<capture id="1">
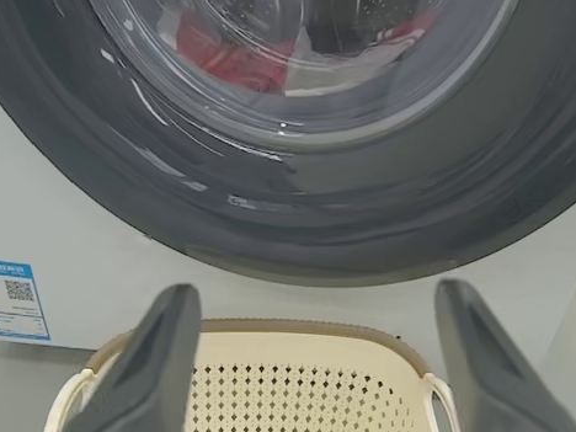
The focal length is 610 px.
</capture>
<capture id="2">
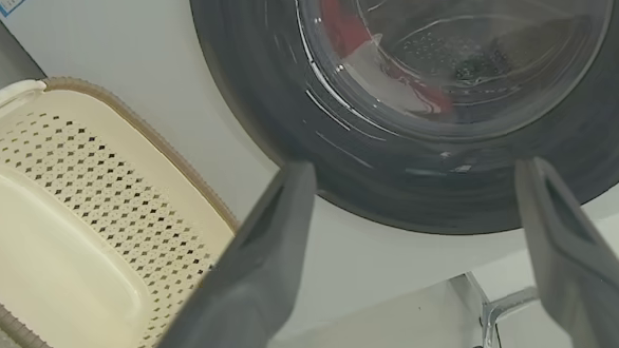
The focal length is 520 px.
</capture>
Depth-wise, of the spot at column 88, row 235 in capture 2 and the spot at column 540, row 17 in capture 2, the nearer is the spot at column 540, row 17 in capture 2.
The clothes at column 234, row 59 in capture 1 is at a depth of 46.0 cm.
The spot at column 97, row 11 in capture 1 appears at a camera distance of 40.2 cm.
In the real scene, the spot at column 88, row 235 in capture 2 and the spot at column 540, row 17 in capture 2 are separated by 49.3 cm, point to point.
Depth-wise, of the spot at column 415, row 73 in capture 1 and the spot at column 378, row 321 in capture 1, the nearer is the spot at column 415, row 73 in capture 1.
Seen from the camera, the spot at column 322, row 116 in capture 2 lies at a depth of 48.8 cm.
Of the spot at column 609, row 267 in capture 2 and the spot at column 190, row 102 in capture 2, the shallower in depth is the spot at column 609, row 267 in capture 2.
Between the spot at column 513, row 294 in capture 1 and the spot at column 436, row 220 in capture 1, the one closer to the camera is the spot at column 436, row 220 in capture 1.
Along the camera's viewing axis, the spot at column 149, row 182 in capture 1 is 43.1 cm out.
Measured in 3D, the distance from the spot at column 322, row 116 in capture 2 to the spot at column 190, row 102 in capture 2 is 14.5 cm.
